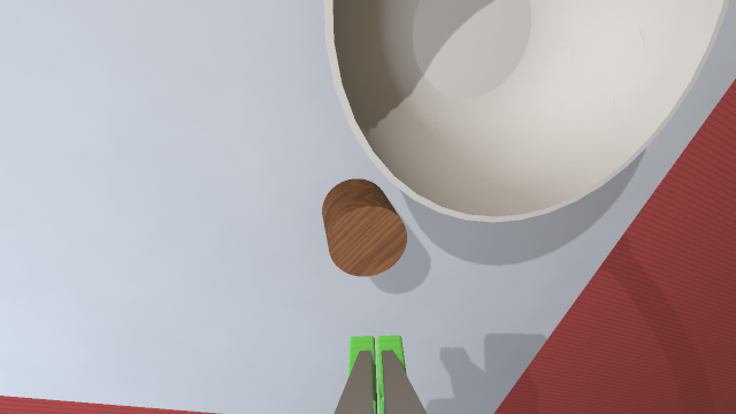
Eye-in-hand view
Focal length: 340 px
- Is my hand nearer to the cylinder or to the bowl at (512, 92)?
(A) the bowl (B) the cylinder
- B
- Give the sideways, vertical and forward/back distances from the fingertips to the surface at (500, 205).
(A) 65 millimetres to the left / 20 millimetres down / 72 millimetres forward (B) 65 millimetres to the left / 20 millimetres up / 72 millimetres forward (C) 65 millimetres to the right / 20 millimetres up / 72 millimetres forward (D) 65 millimetres to the right / 20 millimetres down / 72 millimetres forward
- C
- Given the gripper's current pointing direction, how far ahead of the fingertips is the surface at (27, 242)?
(A) 140 millimetres (B) 80 millimetres (C) 434 millimetres (D) 247 millimetres
- B
- Please report the up or down distance, in the wrist camera image, between the gripper's pointing line and the surface at (85, 213).
- 11 millimetres up
- tcp to the surface at (85, 213) along the approach axis, how far
(A) 49 millimetres (B) 86 millimetres
- B
- how far is the surface at (85, 213) off the gripper centerline, left or right?
(A) 155 millimetres to the right (B) 155 millimetres to the left
- B
